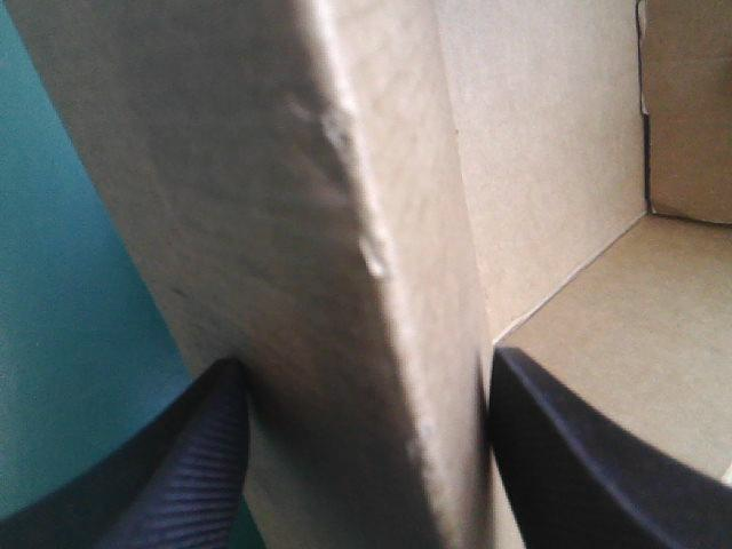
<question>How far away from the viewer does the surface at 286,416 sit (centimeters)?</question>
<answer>11.6 cm</answer>
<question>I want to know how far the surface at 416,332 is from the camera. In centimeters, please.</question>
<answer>8.4 cm</answer>
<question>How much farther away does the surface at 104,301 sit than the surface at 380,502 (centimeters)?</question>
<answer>17.3 cm</answer>
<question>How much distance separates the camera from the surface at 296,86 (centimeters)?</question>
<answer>6.8 cm</answer>
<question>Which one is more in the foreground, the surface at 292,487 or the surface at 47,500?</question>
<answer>The surface at 47,500</answer>
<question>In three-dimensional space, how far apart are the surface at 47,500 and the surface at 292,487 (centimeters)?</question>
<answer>7.2 cm</answer>
